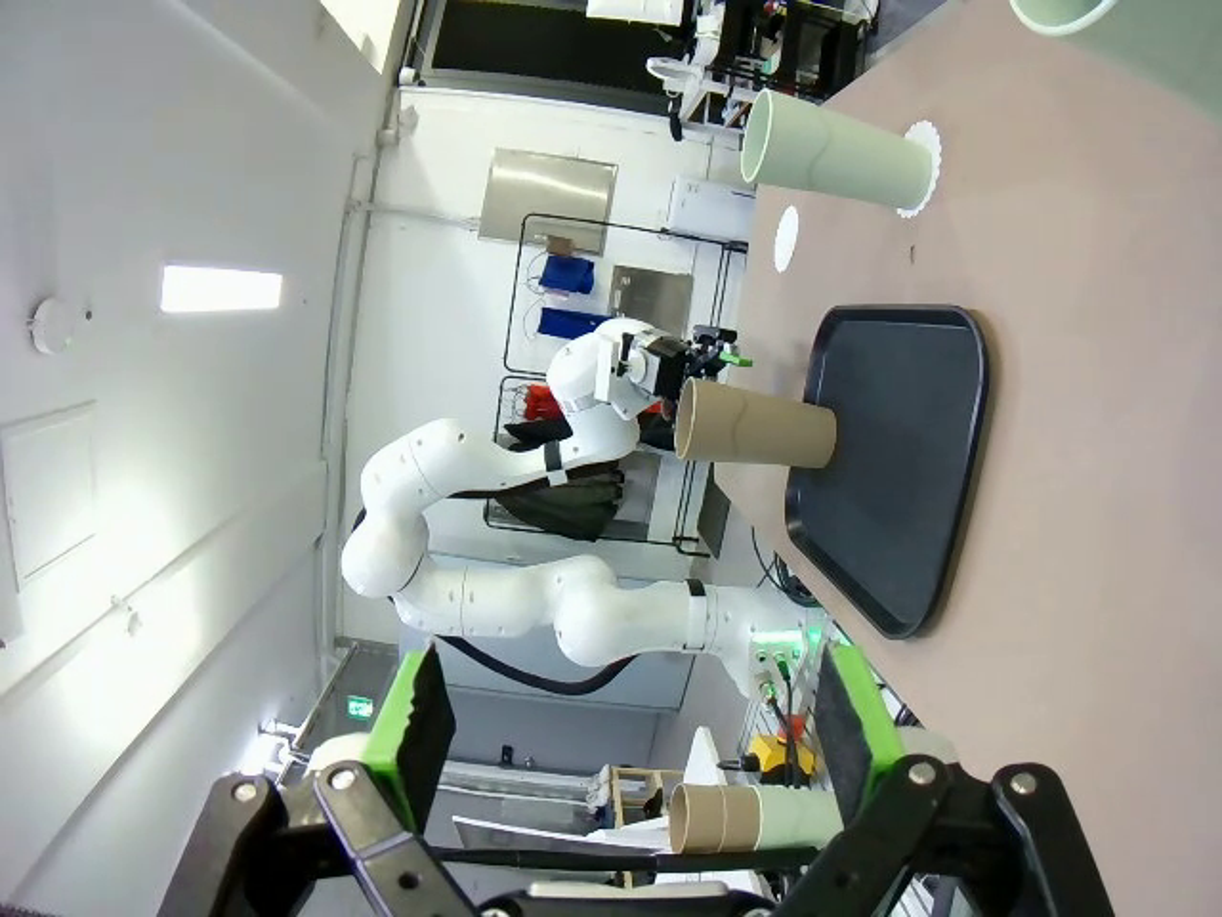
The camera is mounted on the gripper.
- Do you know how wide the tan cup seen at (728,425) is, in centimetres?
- About 7 centimetres, judging by the image.
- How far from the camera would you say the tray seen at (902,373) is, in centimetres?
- Its depth is about 57 centimetres.
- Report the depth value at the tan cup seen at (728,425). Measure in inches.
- It's roughly 26 inches from the lens.
